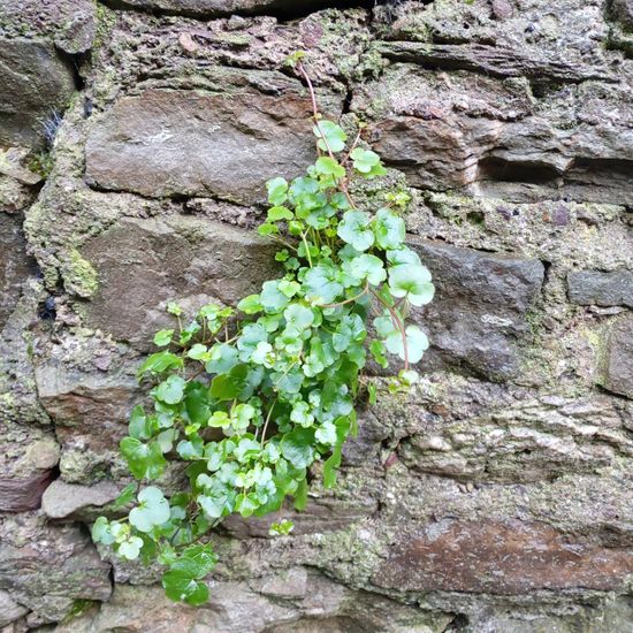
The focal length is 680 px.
How do the point at (x=353, y=525) and the climbing plant @ (x=272, y=367) compare, which is closer to the camera?
=> The climbing plant @ (x=272, y=367), it seems.
Estimate how far from the lens the weathered stone block @ (x=199, y=143) is. Measure in cm.
=> The camera is 54 cm from the weathered stone block @ (x=199, y=143).
Camera-to-green leaf @ (x=411, y=283) range, in cm?
=> Its depth is about 48 cm.
Straight-line distance, the green leaf @ (x=411, y=283) to the weathered stone block @ (x=199, y=143), in cm?
=> Straight line: 20 cm.
How far back from the lens is the point at (x=155, y=90), in cm?
=> Approximately 53 cm.
Quick one: depth of the point at (x=448, y=138), in cm?
=> Estimated at 54 cm.
What's the distance to the point at (x=314, y=22) from the camera position, in cm?
=> That's 54 cm.
How much is the distance from the point at (x=314, y=22) to the climbing plant @ (x=272, y=367), in cm?
=> About 28 cm apart.
